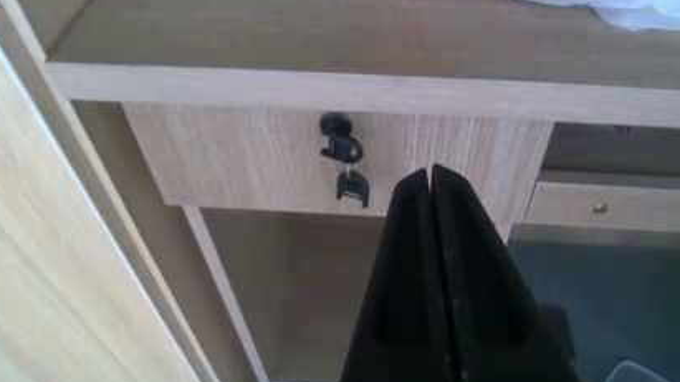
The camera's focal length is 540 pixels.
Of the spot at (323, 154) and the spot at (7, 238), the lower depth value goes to the spot at (323, 154).
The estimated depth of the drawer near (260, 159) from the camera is 40.4 centimetres.
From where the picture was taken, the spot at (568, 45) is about 34.0 centimetres away.
